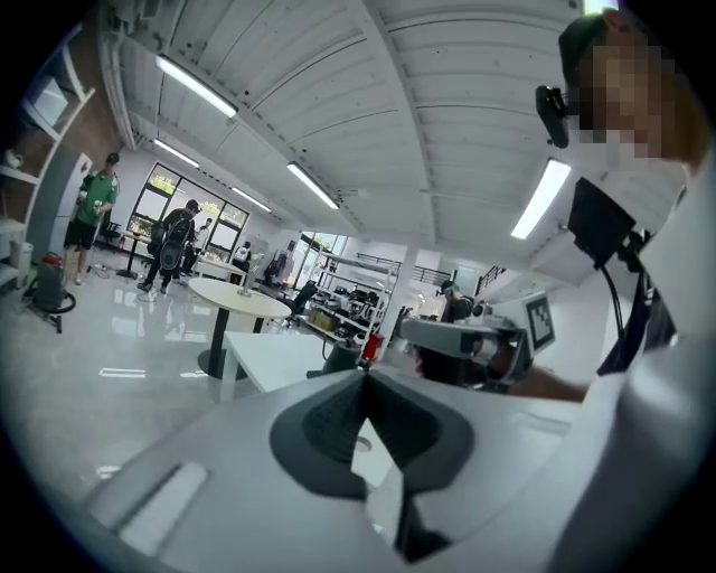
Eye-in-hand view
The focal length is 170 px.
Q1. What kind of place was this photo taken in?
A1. A large indoor workshop or lab

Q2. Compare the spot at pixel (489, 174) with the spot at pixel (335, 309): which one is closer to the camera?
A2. spot at pixel (489, 174)

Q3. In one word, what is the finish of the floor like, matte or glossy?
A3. Glossy

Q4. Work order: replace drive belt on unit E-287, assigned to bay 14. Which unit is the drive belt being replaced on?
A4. E-287

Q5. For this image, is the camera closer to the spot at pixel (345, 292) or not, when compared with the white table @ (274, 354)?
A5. No

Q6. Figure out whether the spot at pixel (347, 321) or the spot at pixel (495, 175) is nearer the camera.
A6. spot at pixel (495, 175)

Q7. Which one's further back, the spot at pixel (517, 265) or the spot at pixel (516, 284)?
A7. spot at pixel (516, 284)

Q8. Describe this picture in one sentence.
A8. A fisheye view from a gripper shows a bright, white workshop-like room with tables, cluttered shelves and several people, one of them close by at the right with a blurred-out face.

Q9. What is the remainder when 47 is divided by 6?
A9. 5

